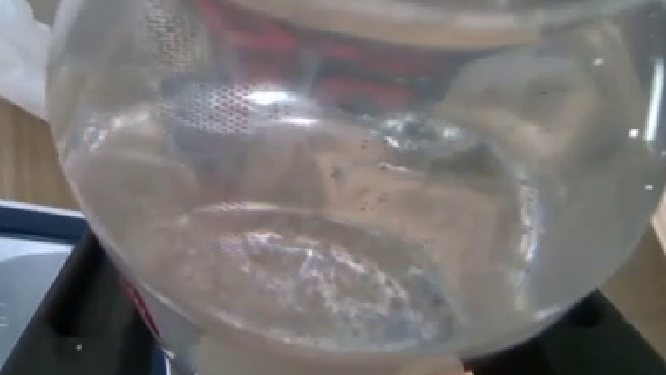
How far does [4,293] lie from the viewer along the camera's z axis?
0.179 m

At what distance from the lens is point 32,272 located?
0.621 ft

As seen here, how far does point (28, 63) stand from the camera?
21.2cm

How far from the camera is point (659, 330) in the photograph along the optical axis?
30.5 cm

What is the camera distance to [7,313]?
0.583ft
